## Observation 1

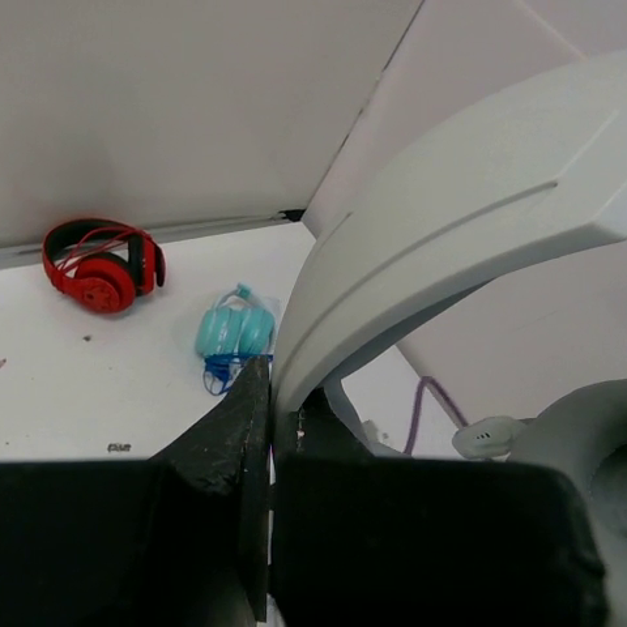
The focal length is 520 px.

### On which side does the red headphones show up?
left

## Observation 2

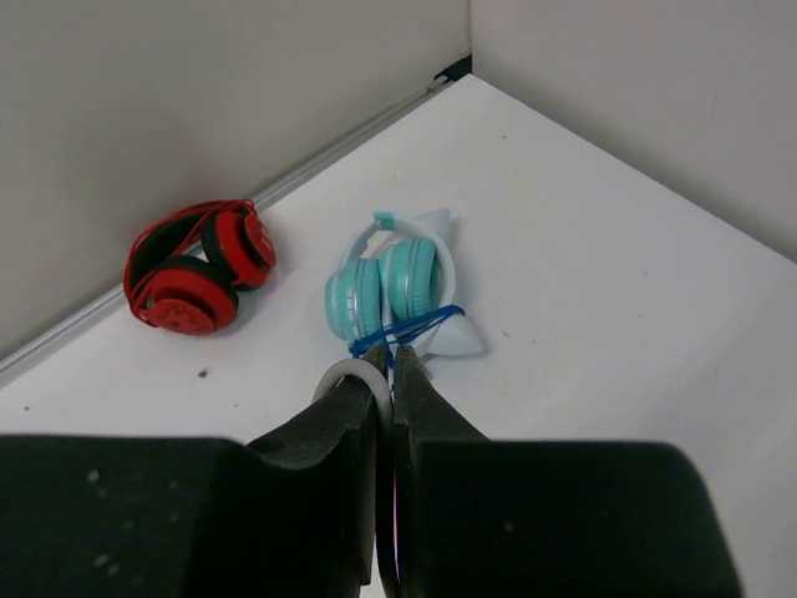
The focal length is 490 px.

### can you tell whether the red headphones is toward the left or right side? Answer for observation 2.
left

